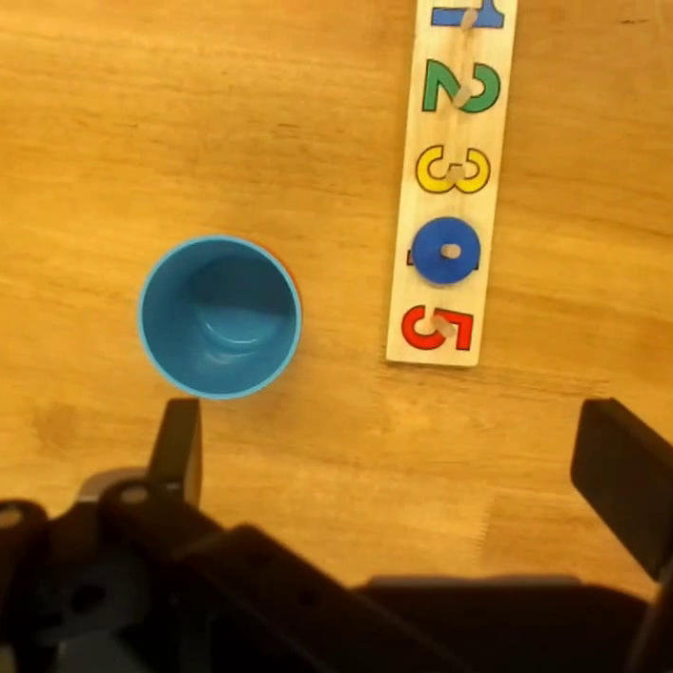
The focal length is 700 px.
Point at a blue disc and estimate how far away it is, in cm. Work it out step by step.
Location: (445, 232)
Endpoints: (411, 251), (480, 251)
Size in the image = 480 - 411 = 69 px
Real size: about 3.8 cm
Distance from the camera = focal length * real size / size in the image = 700 * 3.8 / 69 = 38.6 cm
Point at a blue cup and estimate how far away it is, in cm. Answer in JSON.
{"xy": [221, 296], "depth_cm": 42.3}
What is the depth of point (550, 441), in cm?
42.0
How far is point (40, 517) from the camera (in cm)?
10.8
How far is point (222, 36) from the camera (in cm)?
40.6
